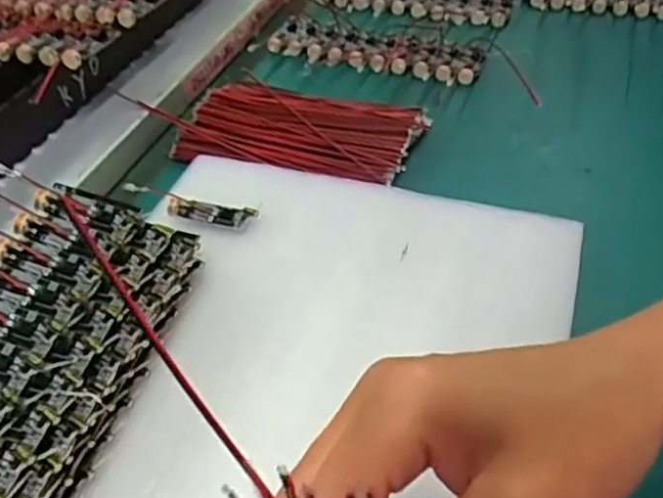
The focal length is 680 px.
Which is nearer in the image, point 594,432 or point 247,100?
point 594,432

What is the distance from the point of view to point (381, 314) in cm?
31.1

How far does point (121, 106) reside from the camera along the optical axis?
43.0cm

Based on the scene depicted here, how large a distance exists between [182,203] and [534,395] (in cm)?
24.5

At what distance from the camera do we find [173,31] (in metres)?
0.51

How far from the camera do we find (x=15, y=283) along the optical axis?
0.28m

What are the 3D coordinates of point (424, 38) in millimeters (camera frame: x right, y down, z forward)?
(68, -153, 498)

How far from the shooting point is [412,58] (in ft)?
1.59

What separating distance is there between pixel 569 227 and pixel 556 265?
23mm

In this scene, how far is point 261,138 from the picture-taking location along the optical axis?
0.41 metres

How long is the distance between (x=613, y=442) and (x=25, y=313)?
214 millimetres

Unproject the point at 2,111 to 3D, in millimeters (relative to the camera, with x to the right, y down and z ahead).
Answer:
(-179, -75, 375)

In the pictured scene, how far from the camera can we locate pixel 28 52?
0.41 meters

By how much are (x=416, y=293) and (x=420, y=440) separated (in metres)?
0.17

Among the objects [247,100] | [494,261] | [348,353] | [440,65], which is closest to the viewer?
[348,353]

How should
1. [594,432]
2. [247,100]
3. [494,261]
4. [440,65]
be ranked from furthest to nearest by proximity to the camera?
[440,65] → [247,100] → [494,261] → [594,432]

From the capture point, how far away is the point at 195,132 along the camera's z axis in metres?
0.42

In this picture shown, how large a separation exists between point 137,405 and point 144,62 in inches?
11.14

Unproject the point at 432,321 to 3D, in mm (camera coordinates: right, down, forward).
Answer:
(46, 33, 310)

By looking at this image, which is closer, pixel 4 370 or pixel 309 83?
pixel 4 370

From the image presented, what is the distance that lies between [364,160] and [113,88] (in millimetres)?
182

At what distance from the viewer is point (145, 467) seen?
259 mm
